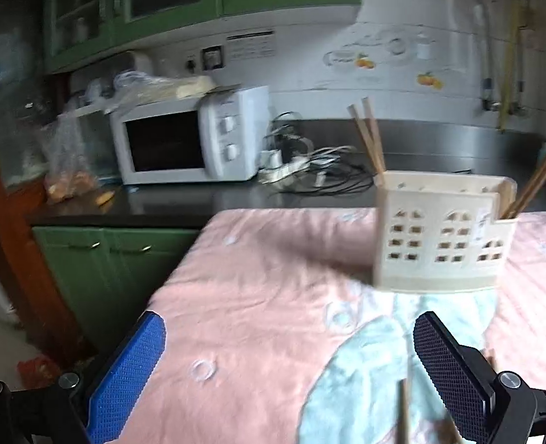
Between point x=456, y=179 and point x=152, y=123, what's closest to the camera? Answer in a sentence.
Point x=456, y=179 is nearer the lens.
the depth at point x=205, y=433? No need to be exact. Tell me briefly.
Depth: 22 centimeters.
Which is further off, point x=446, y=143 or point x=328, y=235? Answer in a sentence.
Point x=446, y=143 is farther.
